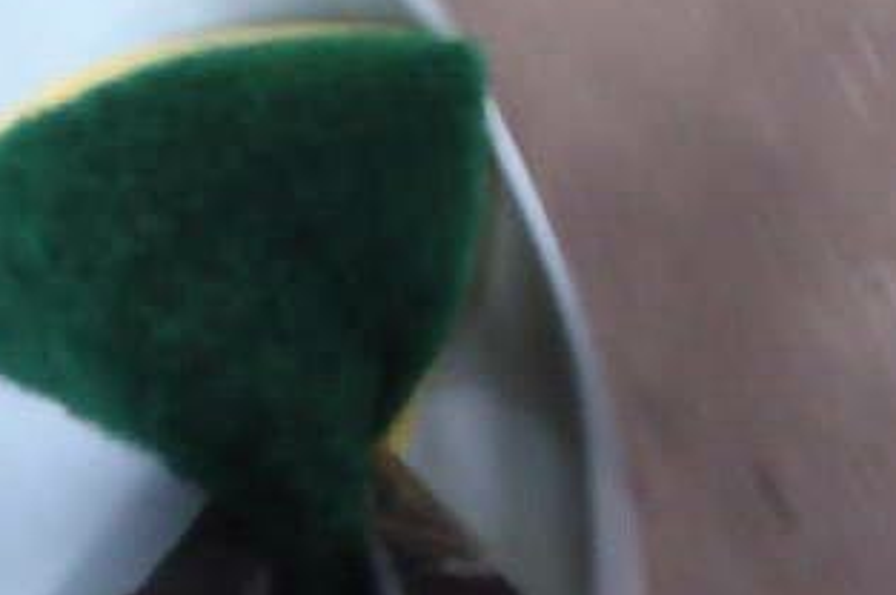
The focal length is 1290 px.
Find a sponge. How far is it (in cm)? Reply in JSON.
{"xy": [216, 250], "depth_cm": 11.9}
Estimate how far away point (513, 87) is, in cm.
24.5
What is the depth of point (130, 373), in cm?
11.6
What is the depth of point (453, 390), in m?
0.225
